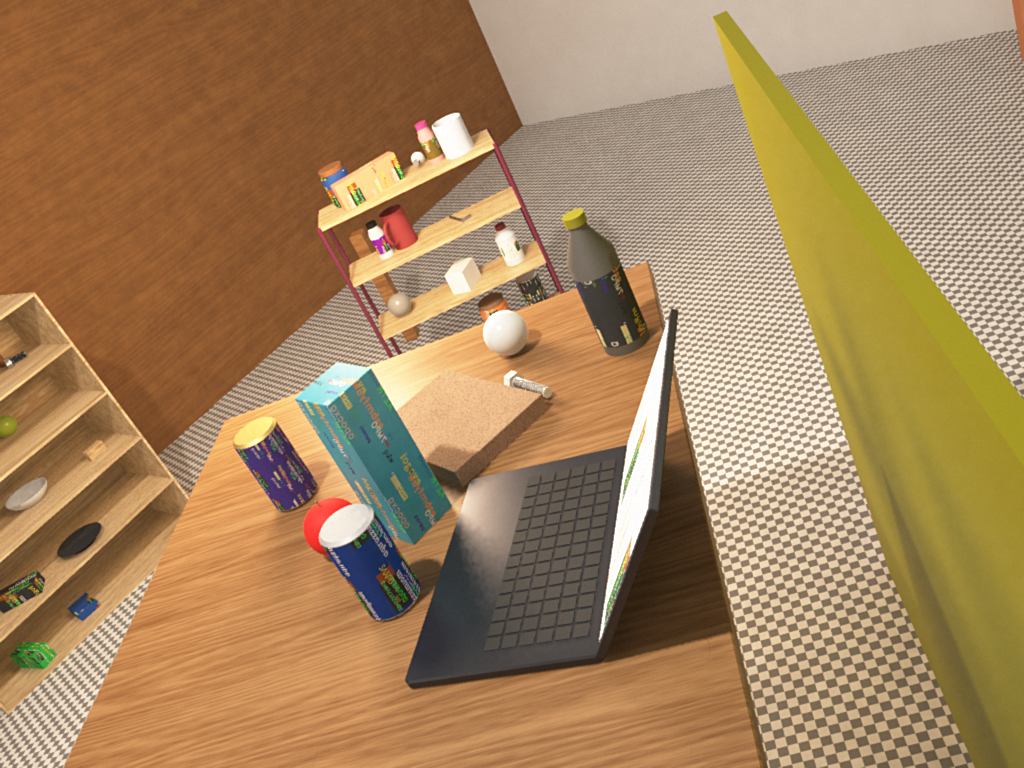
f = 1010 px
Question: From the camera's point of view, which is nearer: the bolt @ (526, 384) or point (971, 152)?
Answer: the bolt @ (526, 384)

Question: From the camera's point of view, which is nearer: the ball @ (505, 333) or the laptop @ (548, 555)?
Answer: the laptop

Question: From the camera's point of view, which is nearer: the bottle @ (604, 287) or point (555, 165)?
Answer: the bottle @ (604, 287)

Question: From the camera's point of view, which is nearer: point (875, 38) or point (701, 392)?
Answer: point (701, 392)

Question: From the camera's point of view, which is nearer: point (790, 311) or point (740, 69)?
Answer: point (740, 69)

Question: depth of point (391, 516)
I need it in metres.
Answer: about 1.20m

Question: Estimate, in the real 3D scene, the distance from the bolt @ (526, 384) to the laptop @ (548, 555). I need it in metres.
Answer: about 0.35m

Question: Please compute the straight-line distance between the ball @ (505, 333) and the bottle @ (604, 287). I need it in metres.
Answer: about 0.20m

